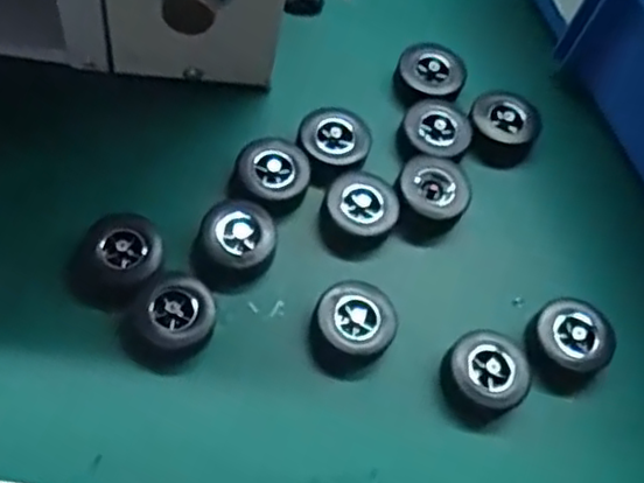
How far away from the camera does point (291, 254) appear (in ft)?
1.238

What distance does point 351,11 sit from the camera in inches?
18.10

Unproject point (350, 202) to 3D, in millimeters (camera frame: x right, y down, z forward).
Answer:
(14, -19, 379)

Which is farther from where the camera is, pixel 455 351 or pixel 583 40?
pixel 583 40

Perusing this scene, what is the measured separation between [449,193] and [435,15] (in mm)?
145

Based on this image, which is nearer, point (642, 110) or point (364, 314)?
point (364, 314)

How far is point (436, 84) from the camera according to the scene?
0.422 meters

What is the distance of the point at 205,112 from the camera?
41.9 centimetres

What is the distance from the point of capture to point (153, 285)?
34.1cm

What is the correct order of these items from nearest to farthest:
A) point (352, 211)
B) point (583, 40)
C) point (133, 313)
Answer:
1. point (133, 313)
2. point (352, 211)
3. point (583, 40)

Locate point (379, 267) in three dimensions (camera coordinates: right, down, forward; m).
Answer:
(0.029, 0.014, 0.392)

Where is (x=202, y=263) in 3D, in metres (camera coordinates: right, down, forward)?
(-0.057, 0.010, 0.359)

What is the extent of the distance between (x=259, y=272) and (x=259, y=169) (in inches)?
2.04

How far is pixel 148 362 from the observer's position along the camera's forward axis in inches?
13.36

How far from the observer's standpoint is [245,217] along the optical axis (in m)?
0.365

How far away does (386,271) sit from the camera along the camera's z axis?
39.3 cm

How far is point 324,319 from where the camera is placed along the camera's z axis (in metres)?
0.348

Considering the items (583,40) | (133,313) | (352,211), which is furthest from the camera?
(583,40)

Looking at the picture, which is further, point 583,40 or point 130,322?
point 583,40

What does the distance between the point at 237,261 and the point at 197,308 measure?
0.095ft

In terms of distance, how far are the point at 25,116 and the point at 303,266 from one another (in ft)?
0.596

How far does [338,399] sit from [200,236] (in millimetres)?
109

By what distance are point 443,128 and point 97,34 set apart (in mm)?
186
